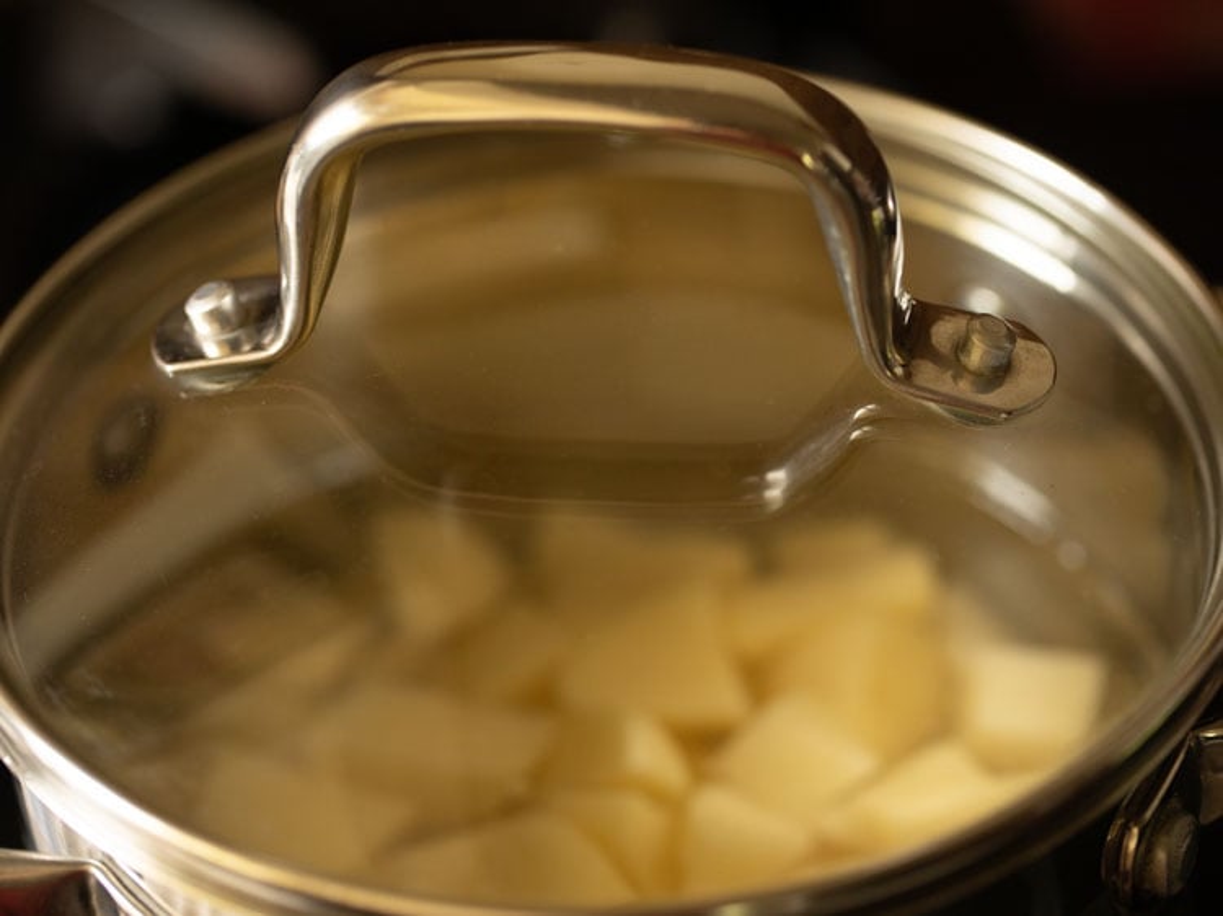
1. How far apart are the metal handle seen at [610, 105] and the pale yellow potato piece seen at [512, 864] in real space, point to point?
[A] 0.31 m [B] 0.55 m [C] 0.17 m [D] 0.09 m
[D]
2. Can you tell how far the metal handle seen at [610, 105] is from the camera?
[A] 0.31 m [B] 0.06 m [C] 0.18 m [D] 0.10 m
[A]
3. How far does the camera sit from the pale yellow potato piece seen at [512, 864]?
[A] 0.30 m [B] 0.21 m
[A]
